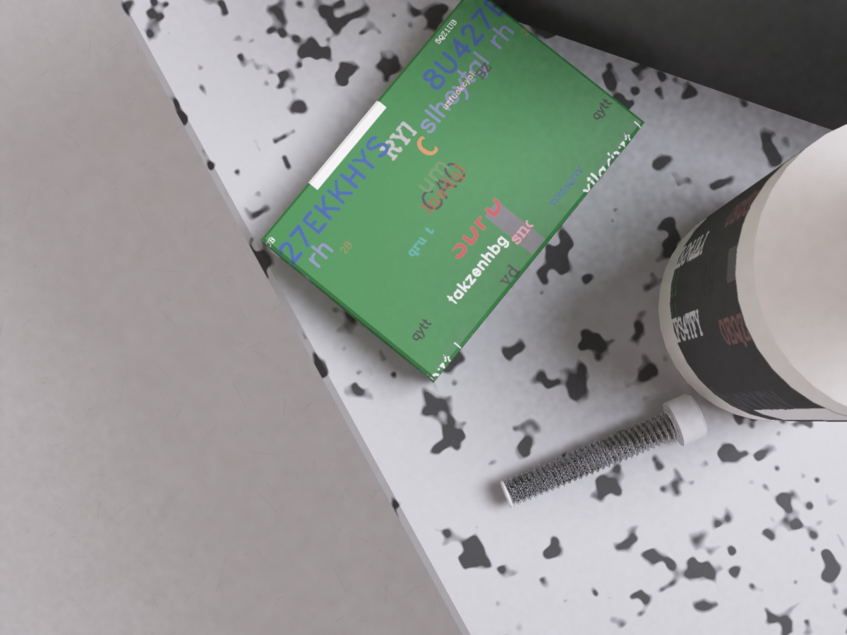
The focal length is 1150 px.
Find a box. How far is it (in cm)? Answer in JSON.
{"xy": [452, 184], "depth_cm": 29.3}
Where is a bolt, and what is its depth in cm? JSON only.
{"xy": [613, 449], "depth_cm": 30.0}
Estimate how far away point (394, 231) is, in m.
0.292
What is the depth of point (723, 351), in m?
0.259
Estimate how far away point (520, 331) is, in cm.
31.2
